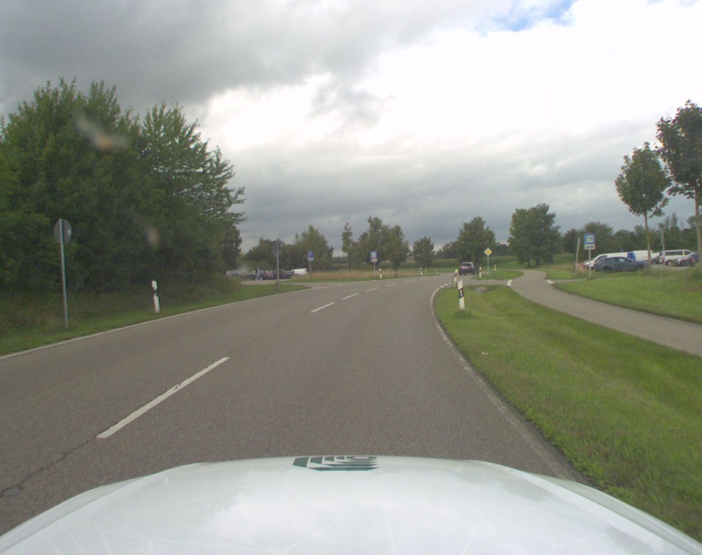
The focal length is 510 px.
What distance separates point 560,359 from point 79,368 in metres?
7.46

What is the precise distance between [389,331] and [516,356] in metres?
3.87

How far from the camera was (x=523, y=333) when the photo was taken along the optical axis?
1144 cm

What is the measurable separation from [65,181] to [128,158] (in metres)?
3.42

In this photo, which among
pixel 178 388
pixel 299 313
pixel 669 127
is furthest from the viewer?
pixel 669 127

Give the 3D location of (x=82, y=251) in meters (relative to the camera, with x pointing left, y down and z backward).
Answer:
(9.37, -0.89, -17.26)

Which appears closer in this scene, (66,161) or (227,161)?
(66,161)

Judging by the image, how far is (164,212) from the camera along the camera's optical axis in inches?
842

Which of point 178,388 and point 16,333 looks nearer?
point 178,388

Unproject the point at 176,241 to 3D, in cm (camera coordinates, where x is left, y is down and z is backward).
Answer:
(819, -166, -2326)

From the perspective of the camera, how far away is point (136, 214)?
19.1 metres

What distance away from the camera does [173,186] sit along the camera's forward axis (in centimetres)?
2298

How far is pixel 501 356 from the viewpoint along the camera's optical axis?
26.8 feet

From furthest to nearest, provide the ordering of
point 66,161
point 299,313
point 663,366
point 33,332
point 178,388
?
point 66,161
point 299,313
point 33,332
point 663,366
point 178,388

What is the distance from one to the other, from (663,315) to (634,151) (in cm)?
1653

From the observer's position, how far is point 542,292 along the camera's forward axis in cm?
2623

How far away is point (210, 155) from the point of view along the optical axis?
25.8 meters

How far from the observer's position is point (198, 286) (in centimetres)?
2579

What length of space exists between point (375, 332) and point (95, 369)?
5.88 meters

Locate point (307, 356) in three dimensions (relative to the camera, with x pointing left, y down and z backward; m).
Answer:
(0.75, 1.28, -8.49)

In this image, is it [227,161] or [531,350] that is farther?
[227,161]

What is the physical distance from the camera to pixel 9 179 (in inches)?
538

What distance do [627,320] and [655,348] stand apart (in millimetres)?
5161
